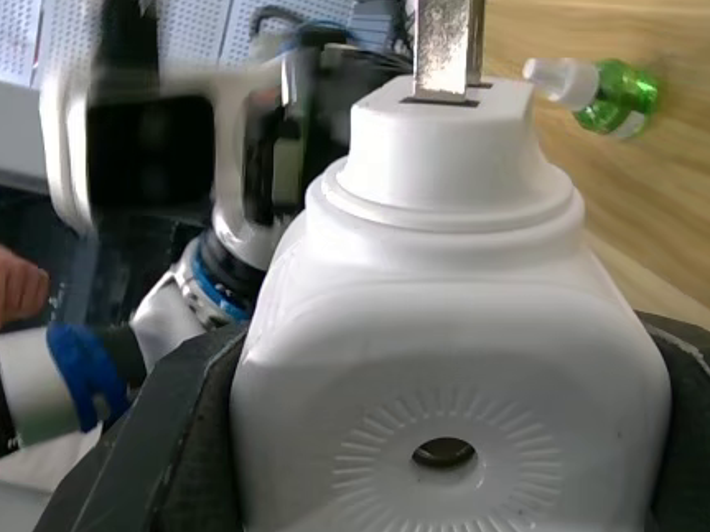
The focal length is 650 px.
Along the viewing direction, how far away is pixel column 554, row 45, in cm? 48.8
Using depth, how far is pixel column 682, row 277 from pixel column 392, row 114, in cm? 30.3
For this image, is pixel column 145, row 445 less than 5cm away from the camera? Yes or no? no
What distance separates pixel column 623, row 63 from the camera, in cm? 37.4
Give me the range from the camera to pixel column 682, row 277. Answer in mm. 328
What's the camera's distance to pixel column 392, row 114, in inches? 3.0
